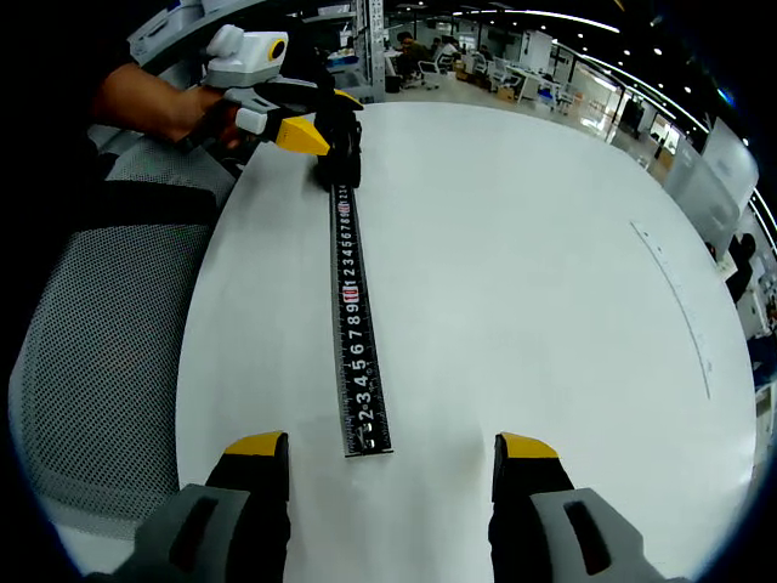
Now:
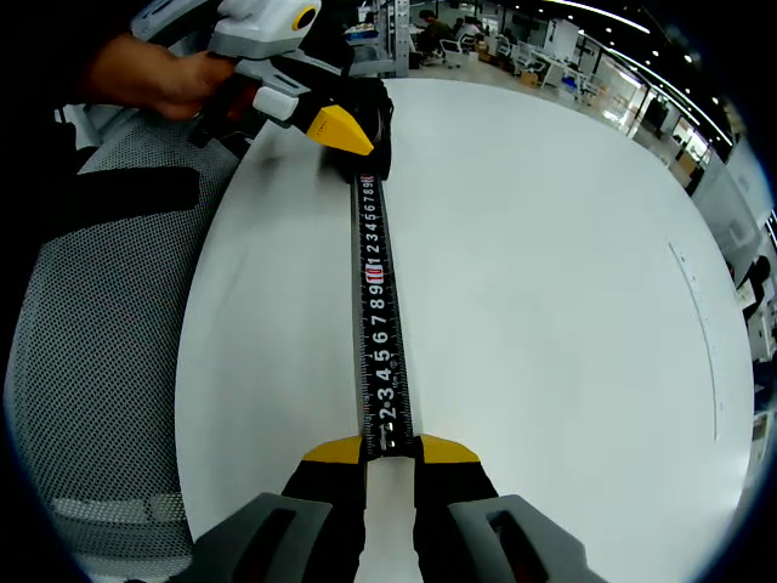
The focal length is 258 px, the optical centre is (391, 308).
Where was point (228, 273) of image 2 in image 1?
[227, 274]
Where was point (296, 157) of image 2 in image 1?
[286, 176]
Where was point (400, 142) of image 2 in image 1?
[376, 160]
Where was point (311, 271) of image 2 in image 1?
[298, 268]
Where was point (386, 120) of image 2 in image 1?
[361, 141]
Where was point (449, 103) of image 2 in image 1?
[424, 123]
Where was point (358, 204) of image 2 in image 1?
[337, 211]
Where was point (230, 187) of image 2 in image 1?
[228, 203]
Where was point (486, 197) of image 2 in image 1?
[451, 201]
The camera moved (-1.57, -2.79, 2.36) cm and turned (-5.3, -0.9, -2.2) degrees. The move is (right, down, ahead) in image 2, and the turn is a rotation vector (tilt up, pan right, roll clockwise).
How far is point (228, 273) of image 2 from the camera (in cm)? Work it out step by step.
Match in image 1: (227, 274)
Lens distortion: too large to triangulate
Depth ≈ 17.3 cm
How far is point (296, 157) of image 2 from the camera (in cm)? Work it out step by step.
Match in image 1: (286, 176)
Lens distortion: too large to triangulate
Depth ≈ 23.3 cm
